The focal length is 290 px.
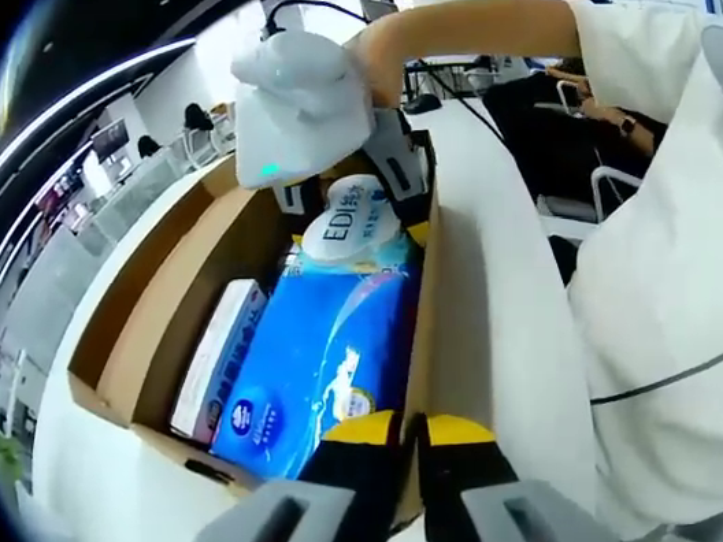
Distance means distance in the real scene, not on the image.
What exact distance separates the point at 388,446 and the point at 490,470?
0.110 feet

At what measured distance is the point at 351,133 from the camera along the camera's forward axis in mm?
129

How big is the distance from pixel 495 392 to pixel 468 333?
0.051 meters

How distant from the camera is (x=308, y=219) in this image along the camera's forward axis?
0.228 m

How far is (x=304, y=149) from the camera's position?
0.117 meters

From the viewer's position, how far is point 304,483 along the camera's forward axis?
0.197 ft

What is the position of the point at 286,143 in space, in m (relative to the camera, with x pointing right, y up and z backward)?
(-0.034, 0.056, -0.115)

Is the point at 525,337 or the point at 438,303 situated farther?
the point at 438,303

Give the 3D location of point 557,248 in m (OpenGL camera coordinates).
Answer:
(0.240, 0.032, -0.296)

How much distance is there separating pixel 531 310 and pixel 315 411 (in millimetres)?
174

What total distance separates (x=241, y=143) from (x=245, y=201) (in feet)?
0.474

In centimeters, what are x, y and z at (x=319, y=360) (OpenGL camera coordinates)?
(-2.3, -4.7, -14.8)

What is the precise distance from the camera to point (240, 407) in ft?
0.457

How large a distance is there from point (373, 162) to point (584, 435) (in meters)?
0.231

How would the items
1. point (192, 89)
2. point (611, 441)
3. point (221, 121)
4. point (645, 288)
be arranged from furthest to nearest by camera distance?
1. point (192, 89)
2. point (221, 121)
3. point (645, 288)
4. point (611, 441)

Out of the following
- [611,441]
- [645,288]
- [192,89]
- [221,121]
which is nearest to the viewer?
[611,441]

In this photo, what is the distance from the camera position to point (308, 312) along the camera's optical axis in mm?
175

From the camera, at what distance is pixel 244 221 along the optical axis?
0.243 meters

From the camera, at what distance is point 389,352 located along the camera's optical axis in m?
0.148

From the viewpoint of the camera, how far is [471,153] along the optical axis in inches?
15.54

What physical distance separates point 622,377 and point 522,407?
7.8 centimetres

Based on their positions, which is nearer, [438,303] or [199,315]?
[199,315]
